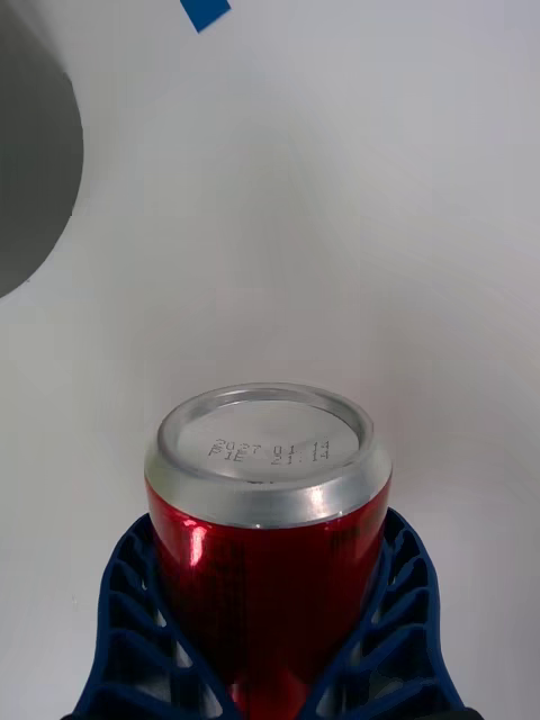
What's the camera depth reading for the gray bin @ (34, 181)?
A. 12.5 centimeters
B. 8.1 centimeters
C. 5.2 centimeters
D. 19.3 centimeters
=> D
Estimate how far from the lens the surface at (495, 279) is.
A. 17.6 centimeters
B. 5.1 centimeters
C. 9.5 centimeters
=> A
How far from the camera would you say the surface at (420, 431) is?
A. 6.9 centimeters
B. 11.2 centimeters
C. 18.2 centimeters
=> C
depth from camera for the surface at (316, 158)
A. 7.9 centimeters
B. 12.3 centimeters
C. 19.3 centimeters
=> C
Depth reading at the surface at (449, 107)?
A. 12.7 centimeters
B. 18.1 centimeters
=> B
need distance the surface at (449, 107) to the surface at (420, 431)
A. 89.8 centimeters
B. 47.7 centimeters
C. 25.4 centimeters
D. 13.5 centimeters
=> D
